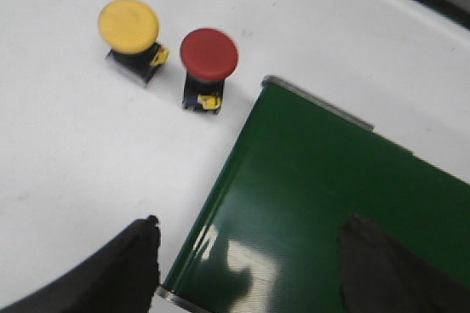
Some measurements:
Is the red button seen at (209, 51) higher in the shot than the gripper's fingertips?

yes

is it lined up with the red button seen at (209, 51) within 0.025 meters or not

no

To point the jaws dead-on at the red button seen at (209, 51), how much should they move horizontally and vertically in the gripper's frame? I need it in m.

0.025 meters to the left, 0.037 meters up

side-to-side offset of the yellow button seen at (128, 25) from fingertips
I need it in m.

0.076 meters to the left

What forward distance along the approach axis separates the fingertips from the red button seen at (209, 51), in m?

~0.181 meters

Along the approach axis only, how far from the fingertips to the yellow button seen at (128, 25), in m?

~0.185 meters

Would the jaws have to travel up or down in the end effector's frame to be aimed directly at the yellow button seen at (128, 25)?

up

